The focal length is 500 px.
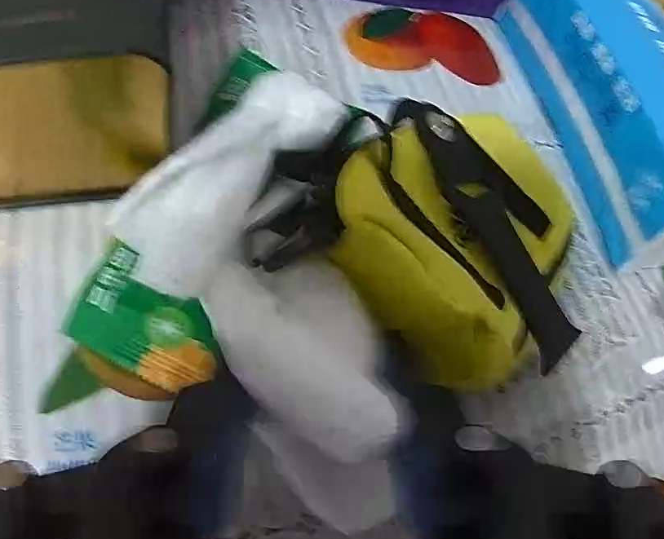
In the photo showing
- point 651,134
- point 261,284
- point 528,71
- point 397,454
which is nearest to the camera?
point 397,454

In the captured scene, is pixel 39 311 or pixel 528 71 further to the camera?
pixel 528 71

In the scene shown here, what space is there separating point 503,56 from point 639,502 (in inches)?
9.07

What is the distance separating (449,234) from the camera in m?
0.139

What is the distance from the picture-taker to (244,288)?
11.9 cm

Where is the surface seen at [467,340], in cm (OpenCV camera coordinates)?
(3.5, 1.9, 12.6)

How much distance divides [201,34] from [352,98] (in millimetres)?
68

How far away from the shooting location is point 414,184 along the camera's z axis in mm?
141

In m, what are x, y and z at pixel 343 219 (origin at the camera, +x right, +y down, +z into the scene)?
(0.003, -0.013, 0.130)

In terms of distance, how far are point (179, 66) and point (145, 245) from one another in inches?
3.34

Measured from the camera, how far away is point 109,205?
14.7 centimetres

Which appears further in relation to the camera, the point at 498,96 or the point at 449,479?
the point at 498,96

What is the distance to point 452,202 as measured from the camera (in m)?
0.144

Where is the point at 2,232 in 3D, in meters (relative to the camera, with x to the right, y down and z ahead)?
(-0.103, -0.009, 0.132)

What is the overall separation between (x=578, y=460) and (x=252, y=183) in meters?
0.140

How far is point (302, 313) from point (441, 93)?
139mm

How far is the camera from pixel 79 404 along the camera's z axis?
119 mm

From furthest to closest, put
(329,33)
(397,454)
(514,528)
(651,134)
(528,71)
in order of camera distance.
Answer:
(528,71), (329,33), (651,134), (397,454), (514,528)

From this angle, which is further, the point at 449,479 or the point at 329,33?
the point at 329,33

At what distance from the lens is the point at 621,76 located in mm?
167

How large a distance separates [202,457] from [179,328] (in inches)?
2.39

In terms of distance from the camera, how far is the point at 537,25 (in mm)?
213

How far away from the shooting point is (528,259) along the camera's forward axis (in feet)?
0.473
